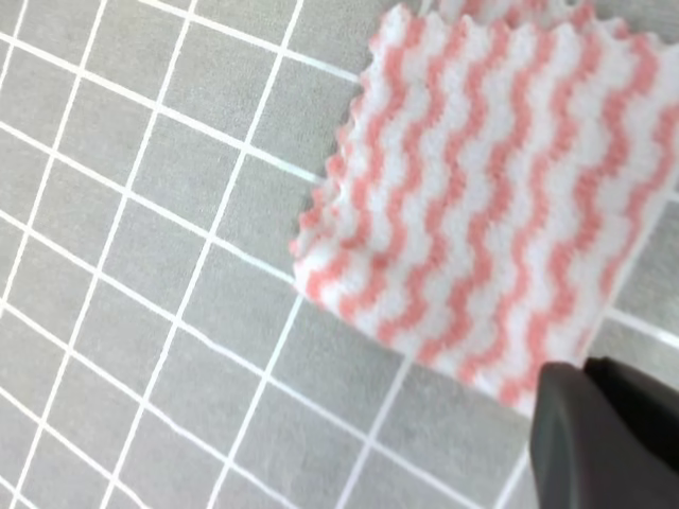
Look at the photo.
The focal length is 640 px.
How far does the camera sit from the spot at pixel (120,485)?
28.1 cm.

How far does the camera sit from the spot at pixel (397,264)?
22.5 cm.

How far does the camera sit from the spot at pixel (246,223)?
25.4 cm.

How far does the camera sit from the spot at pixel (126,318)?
28.1 cm.

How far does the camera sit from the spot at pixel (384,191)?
22.8 cm.

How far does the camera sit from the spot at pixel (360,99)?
23.3 cm.

